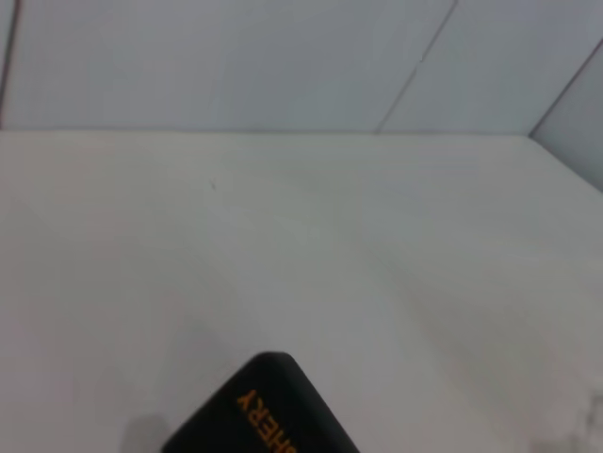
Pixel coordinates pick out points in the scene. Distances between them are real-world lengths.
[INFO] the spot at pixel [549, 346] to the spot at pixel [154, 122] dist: 38.7 centimetres.
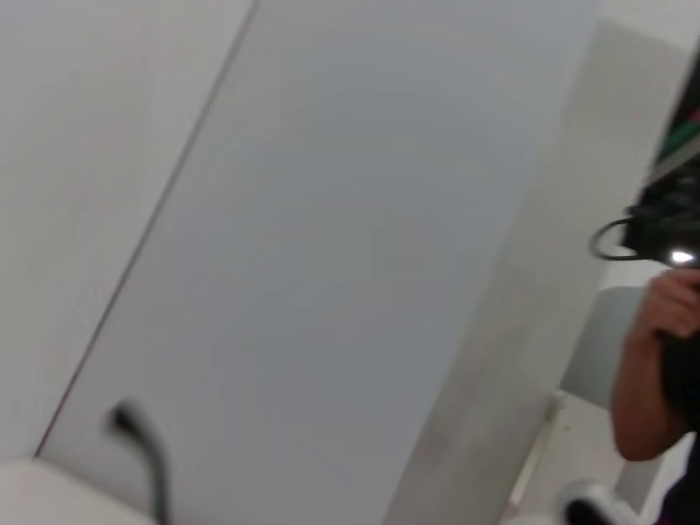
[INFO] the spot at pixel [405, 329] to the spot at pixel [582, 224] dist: 93.9 centimetres.
